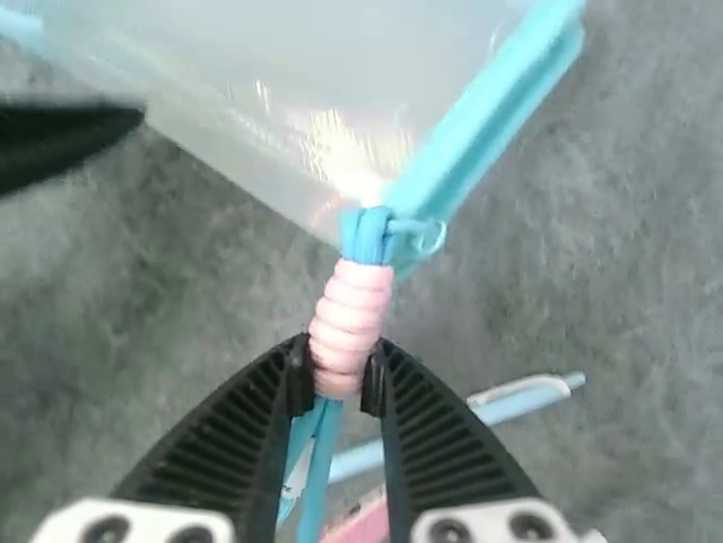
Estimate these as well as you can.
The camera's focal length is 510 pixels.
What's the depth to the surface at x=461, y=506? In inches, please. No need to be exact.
It's roughly 3 in from the lens.
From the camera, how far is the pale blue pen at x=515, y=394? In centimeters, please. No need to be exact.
Around 25 cm.
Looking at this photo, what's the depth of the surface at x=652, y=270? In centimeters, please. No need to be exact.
The surface at x=652, y=270 sits about 26 cm away.
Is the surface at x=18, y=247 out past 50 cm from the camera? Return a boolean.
false
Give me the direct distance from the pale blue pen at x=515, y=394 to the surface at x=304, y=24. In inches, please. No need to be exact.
8 in
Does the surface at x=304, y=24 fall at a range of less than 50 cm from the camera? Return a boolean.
true
